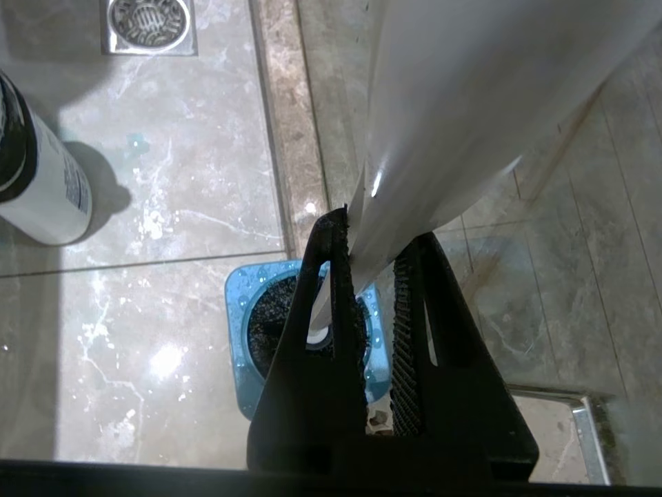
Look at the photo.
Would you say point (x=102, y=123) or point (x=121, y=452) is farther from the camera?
Point (x=102, y=123).
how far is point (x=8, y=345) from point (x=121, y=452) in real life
14.3 cm.
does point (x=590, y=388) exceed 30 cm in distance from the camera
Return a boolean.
True
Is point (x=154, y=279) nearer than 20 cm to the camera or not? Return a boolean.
False
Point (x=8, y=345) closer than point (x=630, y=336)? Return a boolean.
True
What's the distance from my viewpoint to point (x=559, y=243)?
54.5 cm.
